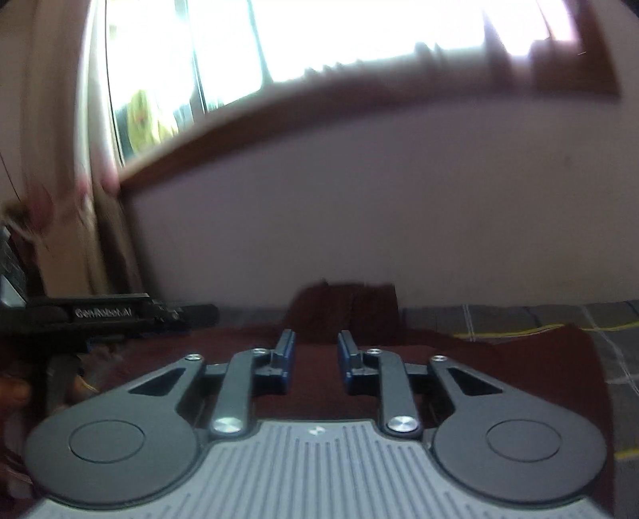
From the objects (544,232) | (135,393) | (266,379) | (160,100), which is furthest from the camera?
(160,100)

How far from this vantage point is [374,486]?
39 mm

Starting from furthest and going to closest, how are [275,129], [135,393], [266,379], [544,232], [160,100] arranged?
[160,100] > [275,129] > [544,232] > [266,379] > [135,393]

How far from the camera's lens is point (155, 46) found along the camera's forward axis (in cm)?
57.8

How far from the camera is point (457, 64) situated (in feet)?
1.08

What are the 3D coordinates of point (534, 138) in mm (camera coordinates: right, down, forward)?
(326, -193, 324)

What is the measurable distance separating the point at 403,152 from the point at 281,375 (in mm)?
411

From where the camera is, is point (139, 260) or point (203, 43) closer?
point (203, 43)

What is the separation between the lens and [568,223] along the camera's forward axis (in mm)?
339

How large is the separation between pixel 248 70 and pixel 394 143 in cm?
37.1

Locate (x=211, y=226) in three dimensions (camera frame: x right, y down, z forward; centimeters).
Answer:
(-22.1, -8.7, 60.3)

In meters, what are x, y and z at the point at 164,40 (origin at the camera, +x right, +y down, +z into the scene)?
(-0.421, -0.633, 0.565)

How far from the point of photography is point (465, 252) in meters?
0.43

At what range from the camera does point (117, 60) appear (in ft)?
1.93

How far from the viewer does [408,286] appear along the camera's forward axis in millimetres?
483

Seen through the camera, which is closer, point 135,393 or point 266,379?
point 135,393

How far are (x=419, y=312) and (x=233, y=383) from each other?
17.56 inches

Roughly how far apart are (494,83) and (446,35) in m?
0.14

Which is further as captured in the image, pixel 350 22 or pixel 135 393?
pixel 350 22

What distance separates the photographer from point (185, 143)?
545 mm

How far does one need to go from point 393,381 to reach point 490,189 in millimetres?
417

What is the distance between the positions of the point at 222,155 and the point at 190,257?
25.9cm

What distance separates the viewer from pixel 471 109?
35.0cm
